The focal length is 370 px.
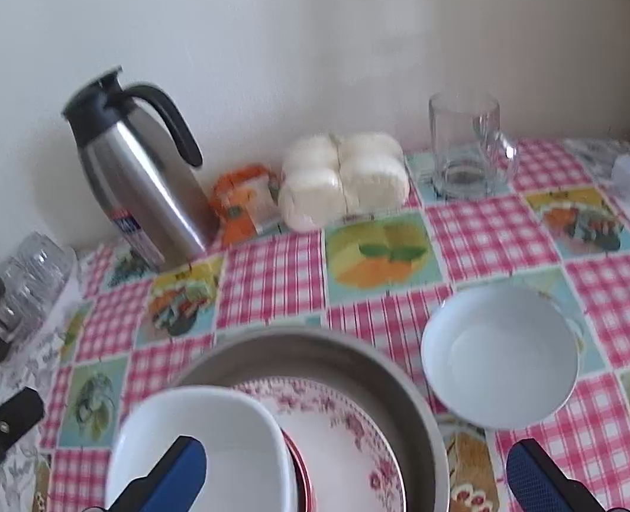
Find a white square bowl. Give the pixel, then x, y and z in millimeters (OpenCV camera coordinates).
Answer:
(223, 449), at (-52, 101, 172)

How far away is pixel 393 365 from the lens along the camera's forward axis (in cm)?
22.9

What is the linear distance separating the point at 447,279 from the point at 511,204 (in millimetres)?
148

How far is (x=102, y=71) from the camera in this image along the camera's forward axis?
439 millimetres

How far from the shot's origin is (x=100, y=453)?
0.309 metres

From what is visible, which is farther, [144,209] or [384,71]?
[384,71]

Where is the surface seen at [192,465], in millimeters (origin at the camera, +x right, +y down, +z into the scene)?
(-39, 60, 91)

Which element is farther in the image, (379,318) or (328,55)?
(328,55)

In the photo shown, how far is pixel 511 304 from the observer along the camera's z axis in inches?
9.79

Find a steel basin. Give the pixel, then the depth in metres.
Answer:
[394,372], 0.225 metres

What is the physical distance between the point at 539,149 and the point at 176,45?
53.8 centimetres

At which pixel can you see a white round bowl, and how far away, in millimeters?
(501, 357), 241 millimeters

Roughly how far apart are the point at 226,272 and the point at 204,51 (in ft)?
1.048

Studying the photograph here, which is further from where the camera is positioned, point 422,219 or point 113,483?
point 422,219

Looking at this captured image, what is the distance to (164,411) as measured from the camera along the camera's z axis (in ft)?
0.568

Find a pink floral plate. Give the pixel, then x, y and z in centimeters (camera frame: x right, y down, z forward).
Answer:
[359, 449], at (2.8, 12.5, 21.2)

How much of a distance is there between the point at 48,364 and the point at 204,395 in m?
0.470

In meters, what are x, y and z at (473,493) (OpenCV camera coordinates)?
(0.111, 0.165, 0.198)

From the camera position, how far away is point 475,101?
38.0cm

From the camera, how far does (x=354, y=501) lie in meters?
0.194

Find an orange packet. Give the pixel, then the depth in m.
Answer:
(244, 200), 0.457 m

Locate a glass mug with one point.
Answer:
(465, 147)

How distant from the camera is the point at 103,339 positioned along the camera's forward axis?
42.9cm
